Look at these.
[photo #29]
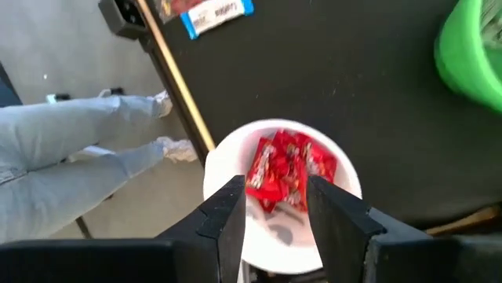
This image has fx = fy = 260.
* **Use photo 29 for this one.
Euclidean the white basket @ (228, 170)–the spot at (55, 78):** 170.5cm
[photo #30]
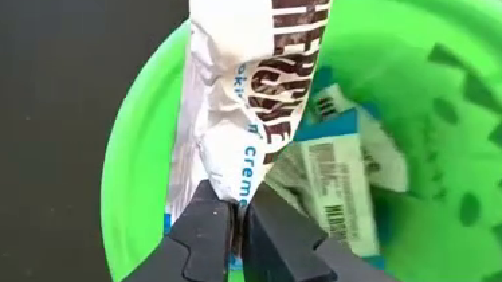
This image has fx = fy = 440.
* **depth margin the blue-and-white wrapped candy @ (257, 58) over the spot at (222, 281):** 2.8cm
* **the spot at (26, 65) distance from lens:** 28.9cm
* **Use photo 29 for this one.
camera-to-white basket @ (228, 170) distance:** 28.4cm
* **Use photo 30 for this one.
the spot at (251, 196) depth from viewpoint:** 9.3cm
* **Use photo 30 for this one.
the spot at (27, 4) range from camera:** 28.8cm
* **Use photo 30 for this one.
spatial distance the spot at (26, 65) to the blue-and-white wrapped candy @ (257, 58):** 25.9cm
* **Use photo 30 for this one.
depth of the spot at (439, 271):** 20.6cm
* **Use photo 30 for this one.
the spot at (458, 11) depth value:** 14.9cm
